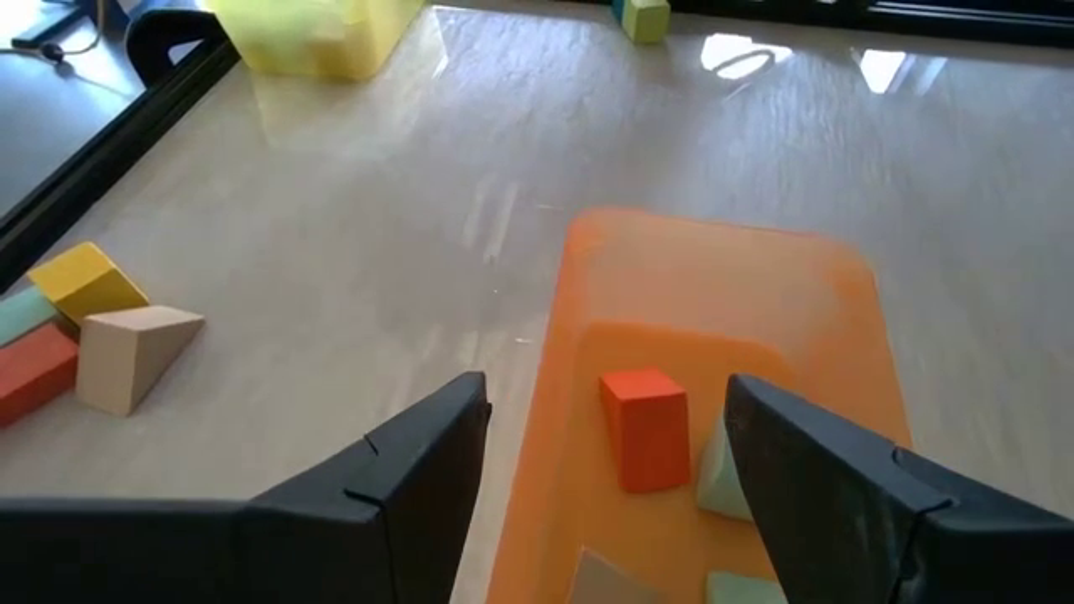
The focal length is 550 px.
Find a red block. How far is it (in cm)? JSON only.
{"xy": [646, 430], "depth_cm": 22.4}
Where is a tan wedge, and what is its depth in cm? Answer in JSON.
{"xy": [130, 354], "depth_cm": 24.5}
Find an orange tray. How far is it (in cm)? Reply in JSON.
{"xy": [848, 328], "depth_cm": 28.4}
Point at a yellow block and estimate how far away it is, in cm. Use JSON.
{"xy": [84, 281], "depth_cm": 25.9}
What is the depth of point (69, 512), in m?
0.036
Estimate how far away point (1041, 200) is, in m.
0.349
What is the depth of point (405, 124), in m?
0.387
